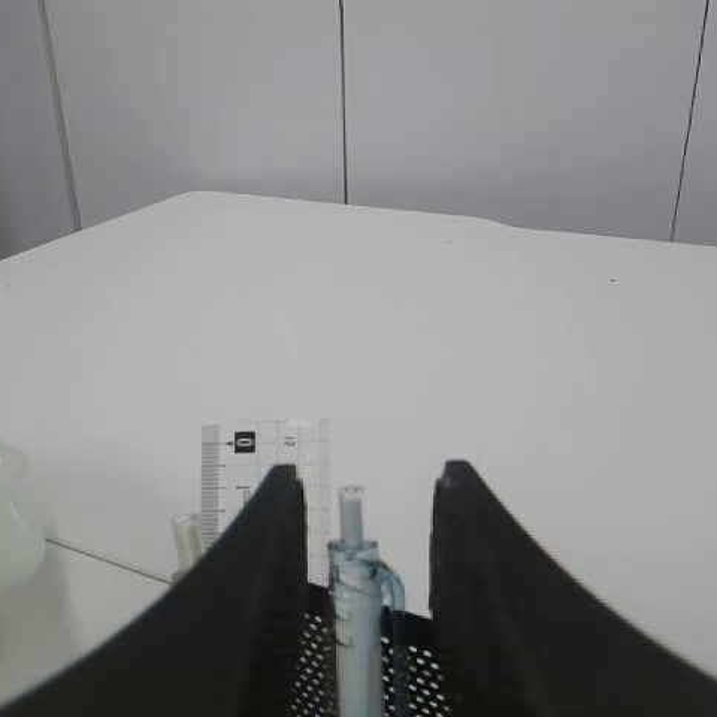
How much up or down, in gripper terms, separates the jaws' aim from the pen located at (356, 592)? down: 1.4 centimetres
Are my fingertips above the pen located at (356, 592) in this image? yes
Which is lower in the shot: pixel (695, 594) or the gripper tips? pixel (695, 594)
